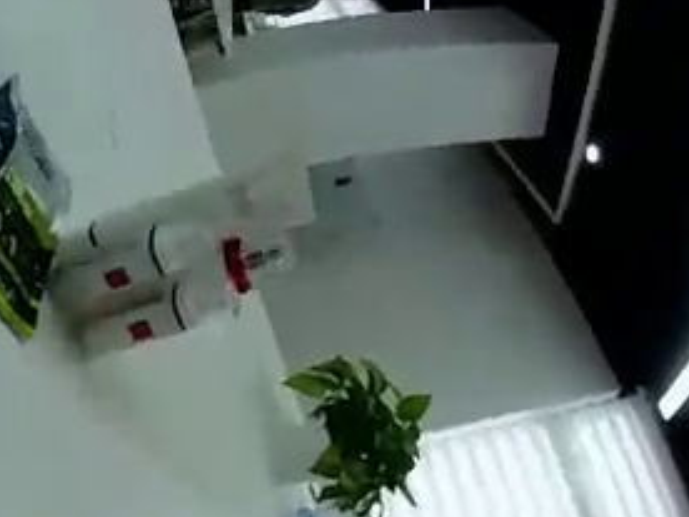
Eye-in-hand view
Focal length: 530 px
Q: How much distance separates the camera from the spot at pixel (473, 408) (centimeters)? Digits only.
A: 265.9
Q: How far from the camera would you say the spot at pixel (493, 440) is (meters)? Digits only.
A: 2.555
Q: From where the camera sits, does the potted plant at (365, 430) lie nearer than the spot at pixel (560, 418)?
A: Yes.
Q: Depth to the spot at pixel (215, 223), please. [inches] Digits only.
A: 13.9
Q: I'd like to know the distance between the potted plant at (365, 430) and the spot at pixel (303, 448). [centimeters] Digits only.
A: 15.1
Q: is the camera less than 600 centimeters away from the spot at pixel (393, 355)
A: Yes.
